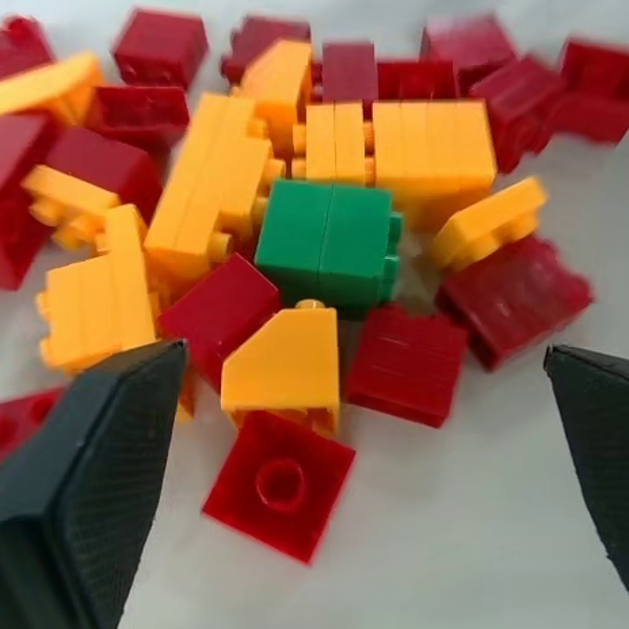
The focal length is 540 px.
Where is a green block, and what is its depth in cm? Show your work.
Position in the image: (297, 209)
Endpoints: (284, 301), (298, 182)
Apparent span = √((298 − 284)² + (301 − 182)²) = 120 px
True span ≈ 3.4 cm
Depth = focal length × true span / apparent span = 540 × 3.4 / 120 = 15.3 cm
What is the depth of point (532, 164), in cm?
20.2
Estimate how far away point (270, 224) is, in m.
0.15
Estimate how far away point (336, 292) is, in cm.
14.9
